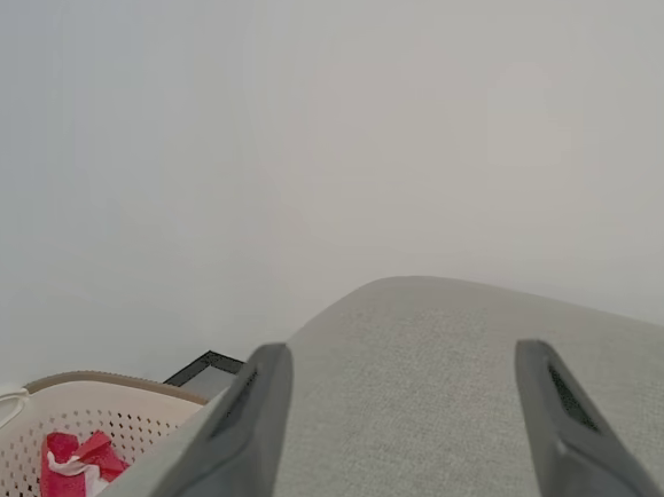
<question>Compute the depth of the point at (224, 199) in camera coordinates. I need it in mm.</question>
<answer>777 millimetres</answer>
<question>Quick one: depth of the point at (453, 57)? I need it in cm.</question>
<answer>56.4 centimetres</answer>
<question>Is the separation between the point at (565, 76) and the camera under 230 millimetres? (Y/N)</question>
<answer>N</answer>
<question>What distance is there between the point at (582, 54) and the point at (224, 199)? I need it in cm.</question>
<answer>47.8 centimetres</answer>
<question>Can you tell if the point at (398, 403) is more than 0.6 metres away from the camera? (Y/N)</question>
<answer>N</answer>
